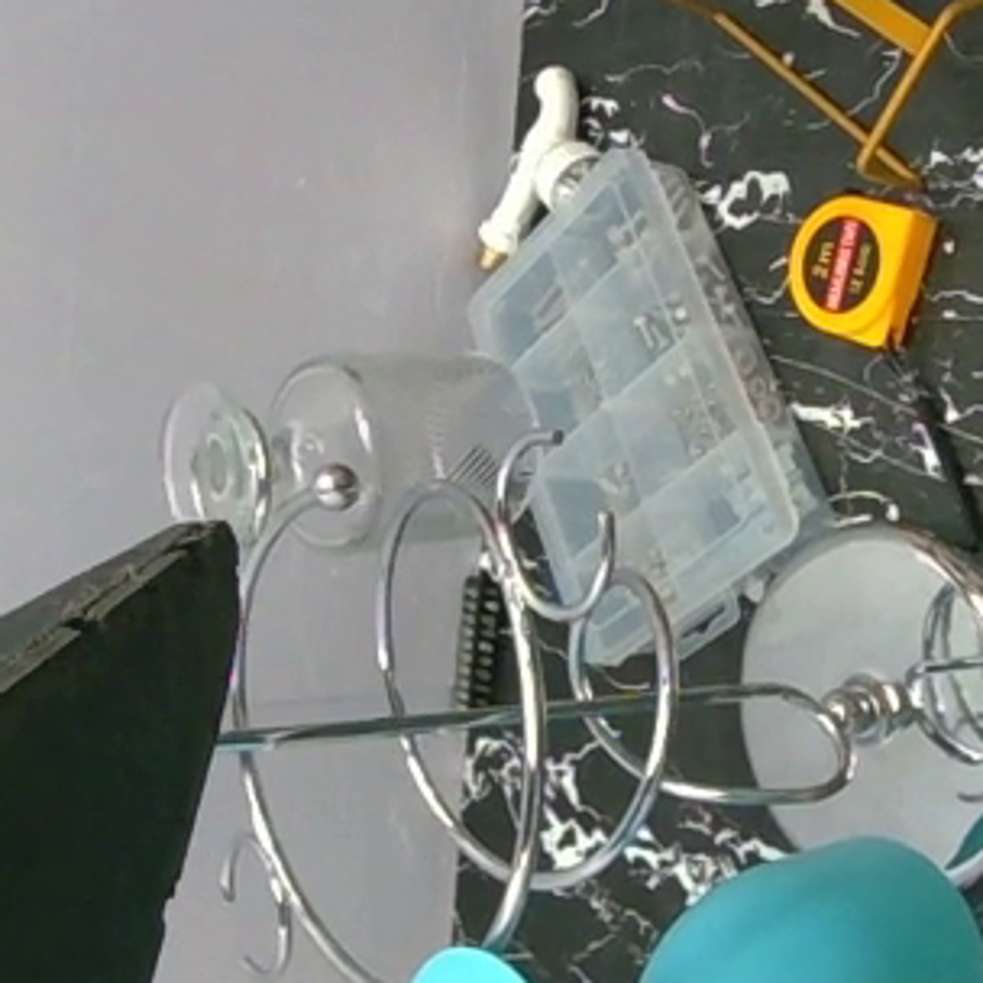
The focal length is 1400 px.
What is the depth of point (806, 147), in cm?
61.2
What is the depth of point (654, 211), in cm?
63.4
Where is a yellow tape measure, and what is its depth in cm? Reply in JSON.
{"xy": [861, 250], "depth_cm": 56.5}
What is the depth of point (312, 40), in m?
0.688
